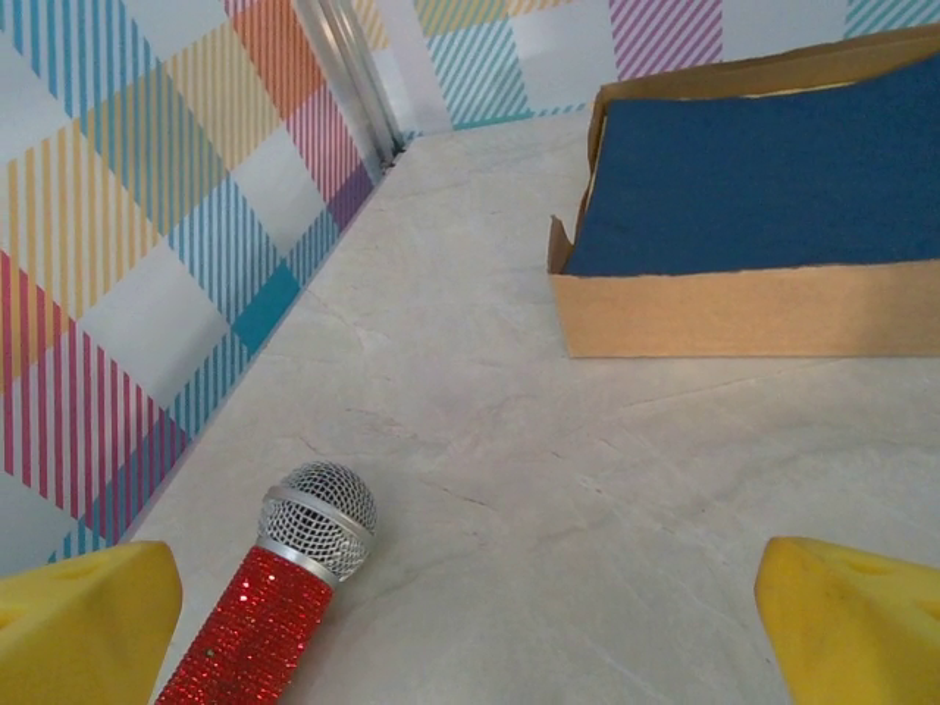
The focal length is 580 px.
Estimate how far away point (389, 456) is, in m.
0.298
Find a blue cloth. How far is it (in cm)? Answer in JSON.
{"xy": [824, 176], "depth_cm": 29.8}
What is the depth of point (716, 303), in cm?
25.0
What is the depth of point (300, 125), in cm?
54.1
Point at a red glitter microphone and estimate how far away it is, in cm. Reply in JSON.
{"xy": [317, 514], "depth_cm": 22.6}
